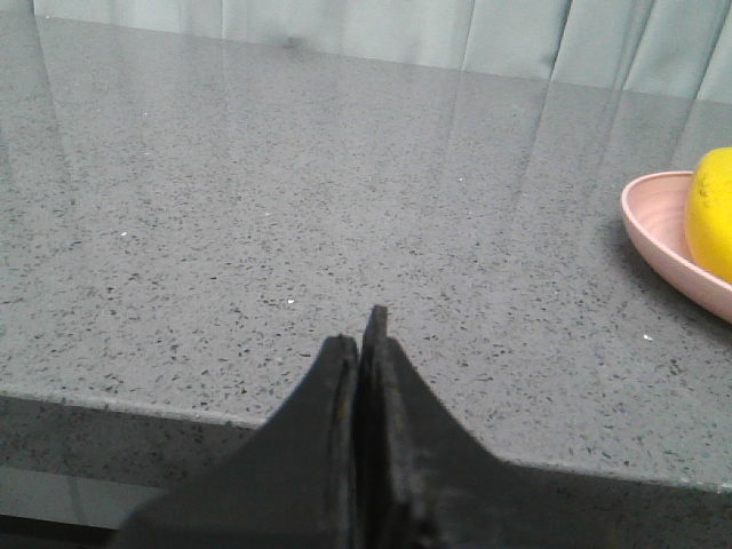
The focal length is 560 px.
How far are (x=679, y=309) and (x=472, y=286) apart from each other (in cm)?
10.1

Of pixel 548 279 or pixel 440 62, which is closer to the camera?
pixel 548 279

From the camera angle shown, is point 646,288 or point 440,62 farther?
point 440,62

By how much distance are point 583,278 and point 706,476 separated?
123 millimetres

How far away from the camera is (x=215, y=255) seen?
0.277 metres

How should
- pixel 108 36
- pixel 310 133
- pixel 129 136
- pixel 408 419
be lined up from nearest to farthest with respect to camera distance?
pixel 408 419 < pixel 129 136 < pixel 310 133 < pixel 108 36

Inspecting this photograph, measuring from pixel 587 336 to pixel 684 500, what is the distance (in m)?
0.077

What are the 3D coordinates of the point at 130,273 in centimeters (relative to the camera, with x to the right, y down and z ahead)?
(-10.7, 1.1, 25.6)

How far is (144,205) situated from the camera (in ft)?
1.039

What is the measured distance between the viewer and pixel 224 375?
8.07 inches

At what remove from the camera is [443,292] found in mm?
268

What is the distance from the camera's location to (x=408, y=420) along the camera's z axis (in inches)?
3.25

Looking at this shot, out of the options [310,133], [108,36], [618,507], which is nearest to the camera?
[618,507]

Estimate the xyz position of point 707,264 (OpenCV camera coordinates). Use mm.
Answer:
(166, 8, 276)

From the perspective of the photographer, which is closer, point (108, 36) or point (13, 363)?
point (13, 363)

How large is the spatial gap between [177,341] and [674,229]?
0.921 ft

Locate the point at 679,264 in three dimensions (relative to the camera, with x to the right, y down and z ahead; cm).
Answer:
(14.4, 0.7, 26.0)

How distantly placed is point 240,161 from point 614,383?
0.274 metres

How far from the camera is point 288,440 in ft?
0.249

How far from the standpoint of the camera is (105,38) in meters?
0.695

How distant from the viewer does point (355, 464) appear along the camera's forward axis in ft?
0.343

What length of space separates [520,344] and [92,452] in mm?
168

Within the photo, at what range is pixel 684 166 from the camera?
478mm
